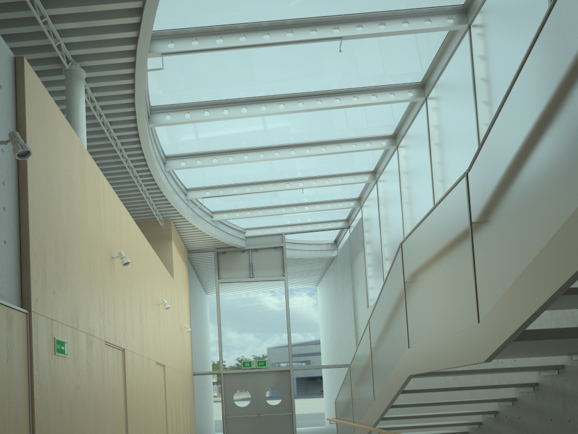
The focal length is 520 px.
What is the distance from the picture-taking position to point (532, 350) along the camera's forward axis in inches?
155

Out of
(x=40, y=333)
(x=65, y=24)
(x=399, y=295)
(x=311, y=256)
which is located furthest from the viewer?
(x=311, y=256)

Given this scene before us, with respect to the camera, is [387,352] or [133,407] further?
[133,407]

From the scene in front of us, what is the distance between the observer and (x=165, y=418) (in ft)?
30.4

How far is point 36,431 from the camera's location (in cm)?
371

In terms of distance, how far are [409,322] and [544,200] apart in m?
2.29

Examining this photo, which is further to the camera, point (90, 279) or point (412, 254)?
point (90, 279)

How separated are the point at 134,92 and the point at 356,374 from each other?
4.79m

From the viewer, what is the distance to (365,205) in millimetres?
13778

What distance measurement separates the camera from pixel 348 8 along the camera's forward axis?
7.47 m

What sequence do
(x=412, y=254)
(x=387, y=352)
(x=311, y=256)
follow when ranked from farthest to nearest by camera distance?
(x=311, y=256)
(x=387, y=352)
(x=412, y=254)

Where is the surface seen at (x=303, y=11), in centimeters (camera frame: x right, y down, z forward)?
(17, -240, 739)

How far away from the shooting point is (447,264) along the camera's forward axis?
3876 millimetres

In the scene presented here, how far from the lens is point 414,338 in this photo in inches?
179

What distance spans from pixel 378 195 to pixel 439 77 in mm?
4010

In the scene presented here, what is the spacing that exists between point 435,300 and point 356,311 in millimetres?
10710

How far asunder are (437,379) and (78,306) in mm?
5722

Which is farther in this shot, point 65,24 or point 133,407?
point 133,407

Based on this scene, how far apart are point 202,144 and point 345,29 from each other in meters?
3.71

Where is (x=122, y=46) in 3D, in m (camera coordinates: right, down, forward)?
(-1.89, -1.84, 6.65)

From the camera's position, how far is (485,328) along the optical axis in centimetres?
315

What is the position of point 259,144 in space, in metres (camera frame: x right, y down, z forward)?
(-0.55, -1.29, 10.61)

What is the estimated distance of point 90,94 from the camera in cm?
742
